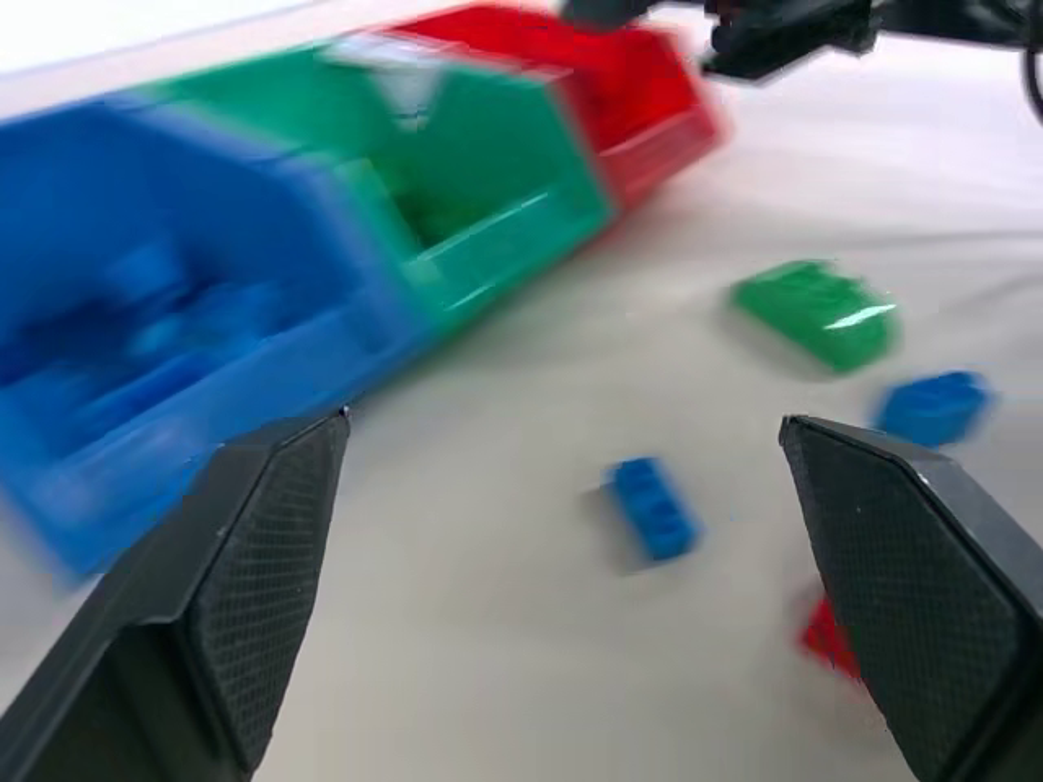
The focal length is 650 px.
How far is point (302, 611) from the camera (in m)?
0.080
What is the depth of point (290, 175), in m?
0.202
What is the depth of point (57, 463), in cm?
15.7
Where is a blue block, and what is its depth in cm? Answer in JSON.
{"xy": [668, 528], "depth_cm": 18.7}
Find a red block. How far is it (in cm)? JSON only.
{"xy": [642, 98], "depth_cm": 37.9}
